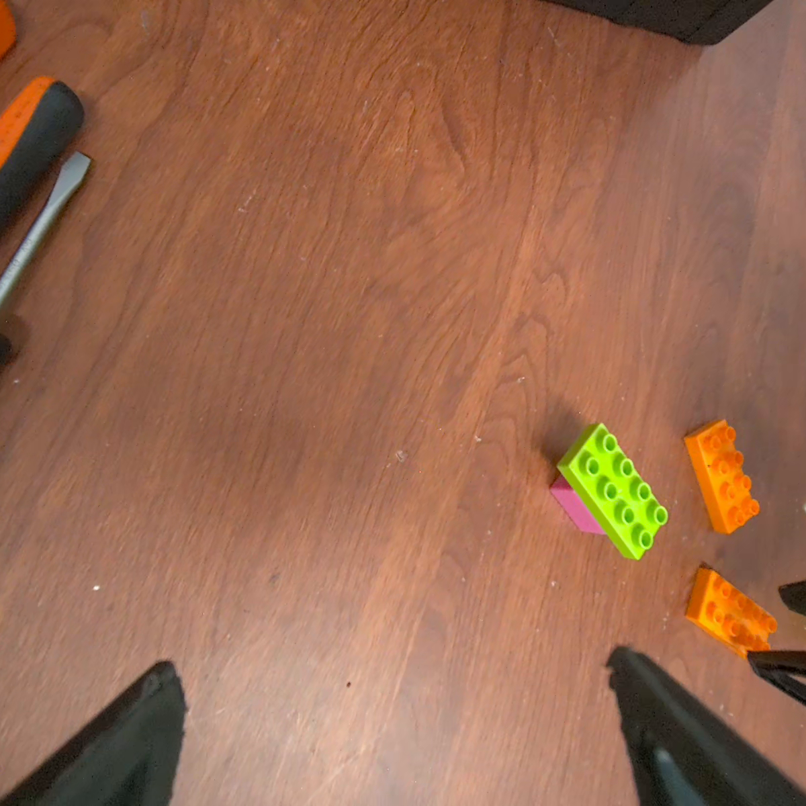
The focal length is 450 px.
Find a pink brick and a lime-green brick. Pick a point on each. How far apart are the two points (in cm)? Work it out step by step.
Pink brick: at (563, 491), depth ≈ 24.3 cm
Lime-green brick: at (595, 465), depth ≈ 23.1 cm
Gap in the image plane ≈ 1.8 cm
Depth gap = 24.3 - 23.1 = 1.2 cm
Distance = √(gap in the image plane² + depth gap²) = √(1.8² + 1.2²) = 2.2 cm
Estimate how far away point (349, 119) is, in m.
0.229
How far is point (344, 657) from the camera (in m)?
0.204
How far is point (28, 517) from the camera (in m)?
0.167
